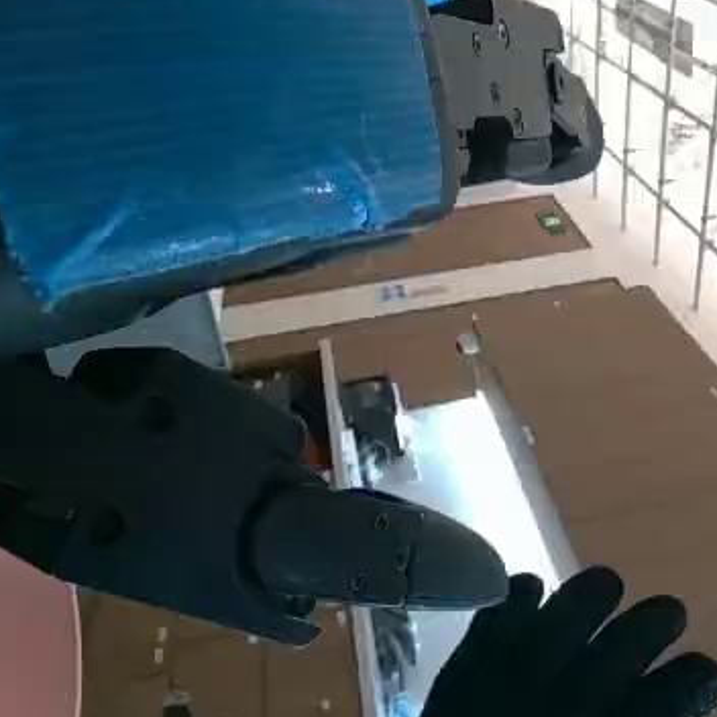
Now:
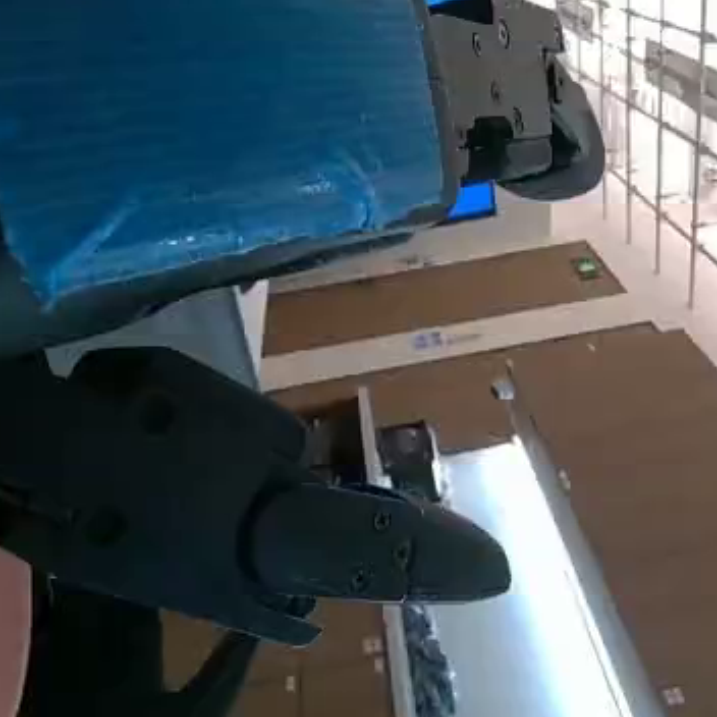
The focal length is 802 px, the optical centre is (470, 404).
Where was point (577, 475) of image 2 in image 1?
[541, 430]
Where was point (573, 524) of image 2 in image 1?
[536, 479]
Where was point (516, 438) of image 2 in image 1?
[479, 393]
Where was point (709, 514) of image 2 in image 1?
[670, 470]
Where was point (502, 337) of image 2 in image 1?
[466, 290]
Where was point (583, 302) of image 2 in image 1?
[548, 257]
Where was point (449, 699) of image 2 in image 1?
[410, 650]
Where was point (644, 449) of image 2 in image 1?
[607, 405]
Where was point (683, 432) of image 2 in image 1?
[646, 389]
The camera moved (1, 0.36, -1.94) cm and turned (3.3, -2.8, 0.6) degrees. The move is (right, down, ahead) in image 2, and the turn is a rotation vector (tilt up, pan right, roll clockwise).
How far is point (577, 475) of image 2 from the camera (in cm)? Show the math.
In image 1: (541, 430)
Lens distortion: small
With the camera's turn undone = (541, 430) rotated by (-3.3, 2.8, -0.6) degrees = (582, 476)
Shift in x = 582 - 577 = 5 px, too small to triangulate
Depth by eye ≈ 320.4 cm
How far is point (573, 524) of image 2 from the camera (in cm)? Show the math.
In image 1: (536, 479)
Lens distortion: small
With the camera's turn undone = (536, 479) rotated by (-3.3, 2.8, -0.6) degrees = (577, 526)
Shift in x = 577 - 573 = 4 px, too small to triangulate
Depth by eye ≈ 302.7 cm
